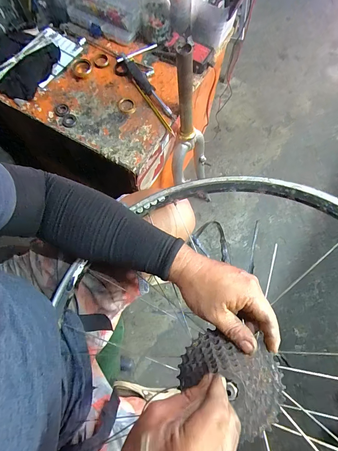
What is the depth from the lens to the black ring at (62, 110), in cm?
57.7
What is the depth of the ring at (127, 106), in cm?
57.9
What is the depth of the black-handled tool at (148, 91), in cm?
58.8
